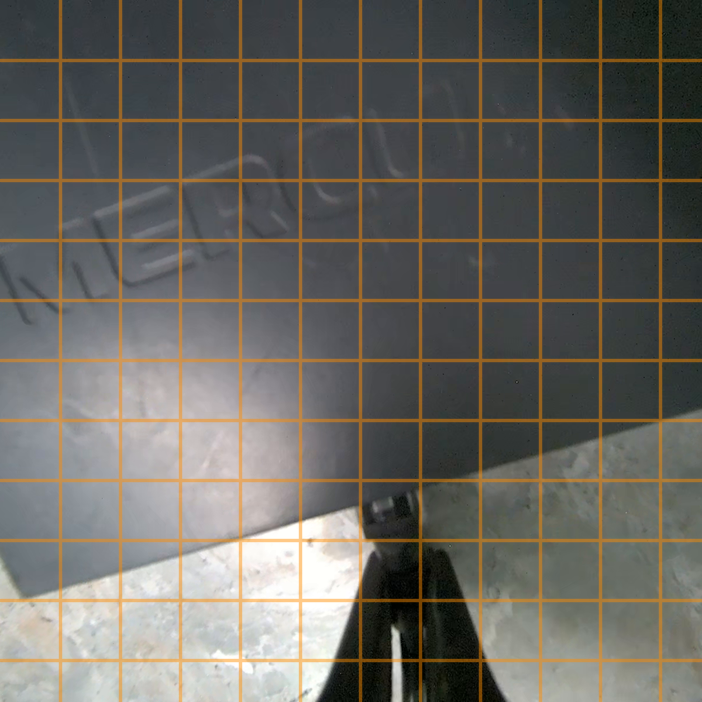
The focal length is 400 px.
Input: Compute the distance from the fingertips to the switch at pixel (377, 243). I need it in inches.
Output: Around 2.9 in to the switch at pixel (377, 243).
